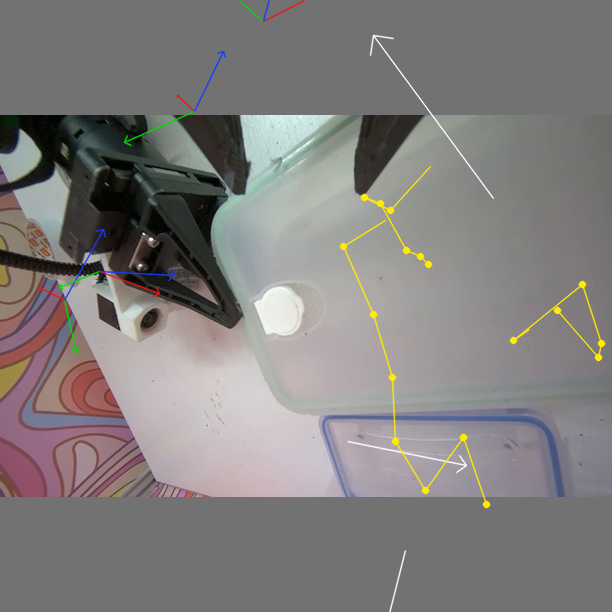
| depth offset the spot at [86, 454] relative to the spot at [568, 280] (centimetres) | 32.2 |
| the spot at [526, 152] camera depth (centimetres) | 12.9 |
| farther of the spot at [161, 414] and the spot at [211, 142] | spot at [161, 414] |
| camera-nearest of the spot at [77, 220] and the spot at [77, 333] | spot at [77, 220] |
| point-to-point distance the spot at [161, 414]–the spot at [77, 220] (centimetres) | 37.7 |
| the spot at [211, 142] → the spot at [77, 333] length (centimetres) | 62.9 |
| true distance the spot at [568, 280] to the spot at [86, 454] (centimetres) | 74.8 |
